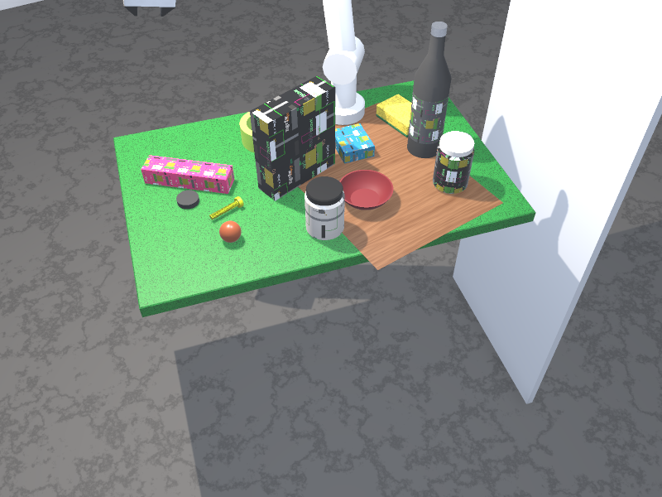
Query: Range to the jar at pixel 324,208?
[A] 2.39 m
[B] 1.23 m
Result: B
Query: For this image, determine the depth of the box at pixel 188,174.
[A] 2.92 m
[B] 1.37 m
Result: B
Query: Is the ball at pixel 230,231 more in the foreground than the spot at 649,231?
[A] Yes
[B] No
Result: A
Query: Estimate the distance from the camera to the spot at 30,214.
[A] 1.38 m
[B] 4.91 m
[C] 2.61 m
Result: C
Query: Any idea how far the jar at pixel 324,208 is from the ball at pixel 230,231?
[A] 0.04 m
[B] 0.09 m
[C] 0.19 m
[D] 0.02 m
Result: C
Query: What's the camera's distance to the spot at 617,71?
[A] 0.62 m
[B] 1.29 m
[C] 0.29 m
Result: B
